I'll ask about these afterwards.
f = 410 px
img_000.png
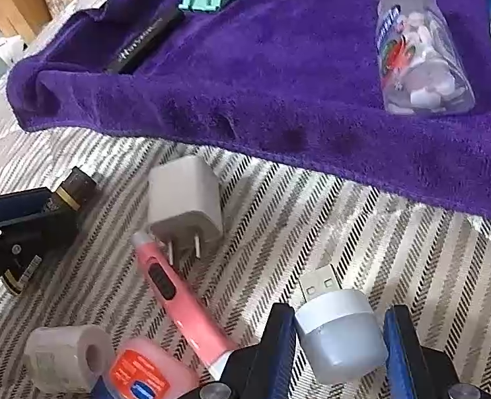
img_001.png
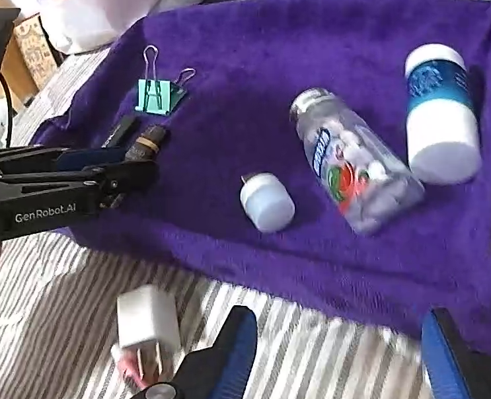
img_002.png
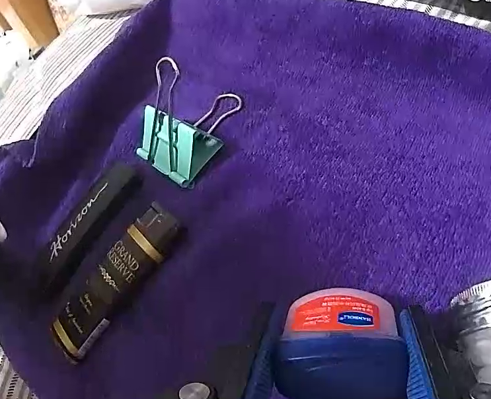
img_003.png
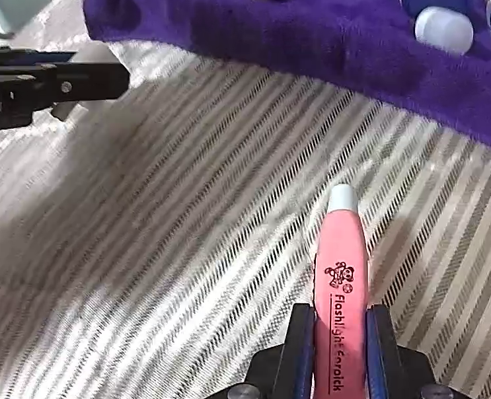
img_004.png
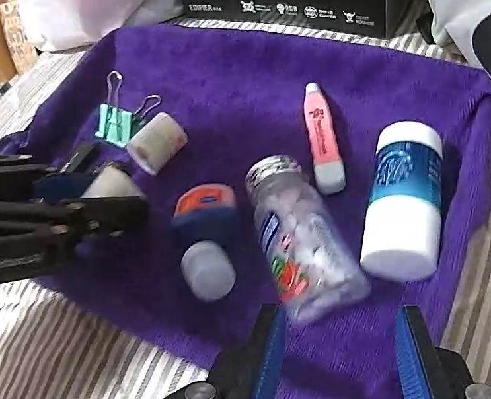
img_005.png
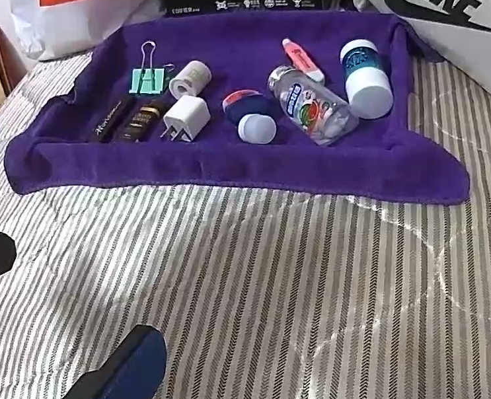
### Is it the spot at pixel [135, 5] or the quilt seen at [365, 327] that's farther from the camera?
Of the spot at pixel [135, 5] and the quilt seen at [365, 327], the one with the larger depth is the spot at pixel [135, 5].

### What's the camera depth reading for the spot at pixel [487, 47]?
In camera coordinates, the spot at pixel [487, 47] has a depth of 0.277 meters.

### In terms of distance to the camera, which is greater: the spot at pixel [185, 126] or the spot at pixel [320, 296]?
Between the spot at pixel [185, 126] and the spot at pixel [320, 296], the one lying at greater depth is the spot at pixel [185, 126].

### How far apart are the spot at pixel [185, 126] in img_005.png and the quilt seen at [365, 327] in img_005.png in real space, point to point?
A string stretched from the spot at pixel [185, 126] in img_005.png to the quilt seen at [365, 327] in img_005.png would measure 0.210 meters.

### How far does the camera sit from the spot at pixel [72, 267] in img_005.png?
The depth of the spot at pixel [72, 267] in img_005.png is 0.298 meters.

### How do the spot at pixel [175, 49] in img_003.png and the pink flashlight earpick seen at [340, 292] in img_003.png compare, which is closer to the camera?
Looking at the spot at pixel [175, 49] in img_003.png and the pink flashlight earpick seen at [340, 292] in img_003.png, the camera sits closer to the pink flashlight earpick seen at [340, 292] in img_003.png.

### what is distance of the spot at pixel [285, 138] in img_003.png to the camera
The camera sees the spot at pixel [285, 138] in img_003.png at a depth of 0.187 meters.

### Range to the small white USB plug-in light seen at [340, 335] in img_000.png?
The camera depth at the small white USB plug-in light seen at [340, 335] in img_000.png is 0.106 meters.

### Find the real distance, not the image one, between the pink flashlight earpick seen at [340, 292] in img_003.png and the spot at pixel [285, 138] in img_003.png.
The vector from the pink flashlight earpick seen at [340, 292] in img_003.png to the spot at pixel [285, 138] in img_003.png has a length of 0.089 meters.

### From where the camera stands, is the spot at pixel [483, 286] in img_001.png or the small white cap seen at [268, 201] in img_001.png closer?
Looking at the spot at pixel [483, 286] in img_001.png and the small white cap seen at [268, 201] in img_001.png, the camera sits closer to the spot at pixel [483, 286] in img_001.png.

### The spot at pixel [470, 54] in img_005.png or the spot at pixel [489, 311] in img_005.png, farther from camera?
From the camera's viewpoint, the farther of the spot at pixel [470, 54] in img_005.png and the spot at pixel [489, 311] in img_005.png is the spot at pixel [470, 54] in img_005.png.

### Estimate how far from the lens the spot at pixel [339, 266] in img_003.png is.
The estimated depth of the spot at pixel [339, 266] in img_003.png from the camera is 0.125 meters.

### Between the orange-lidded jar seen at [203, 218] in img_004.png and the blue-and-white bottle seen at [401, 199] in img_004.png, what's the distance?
A string stretched from the orange-lidded jar seen at [203, 218] in img_004.png to the blue-and-white bottle seen at [401, 199] in img_004.png would measure 0.099 meters.

